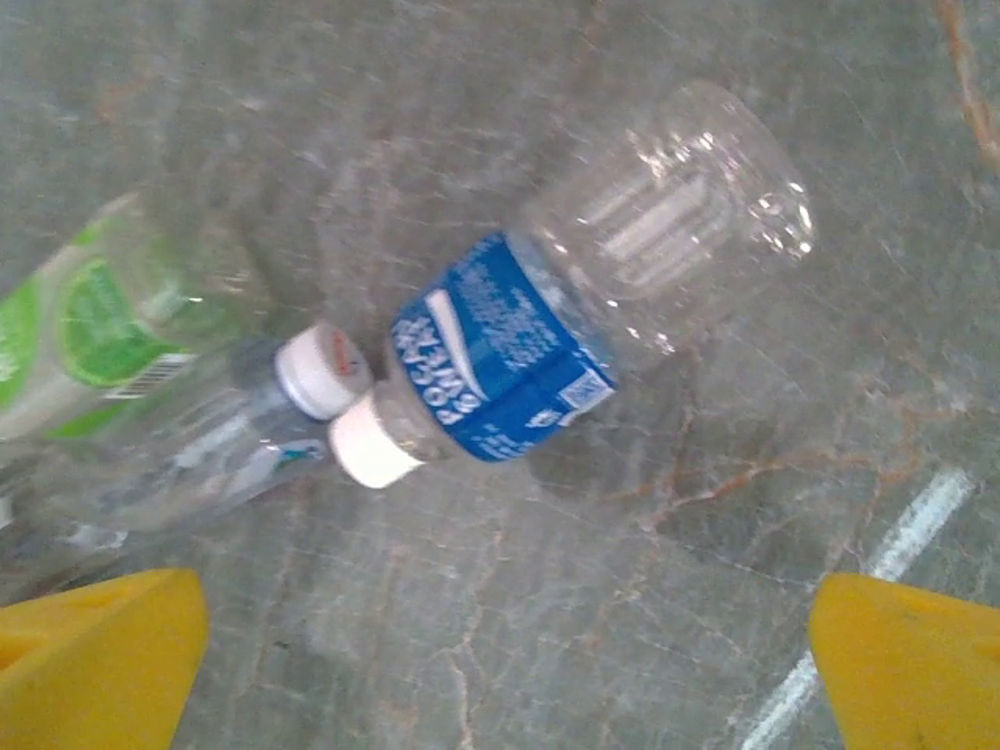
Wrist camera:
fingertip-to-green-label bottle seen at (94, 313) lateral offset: left 14.7 cm
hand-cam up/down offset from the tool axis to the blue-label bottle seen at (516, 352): up 0.3 cm
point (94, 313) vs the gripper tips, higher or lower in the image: higher
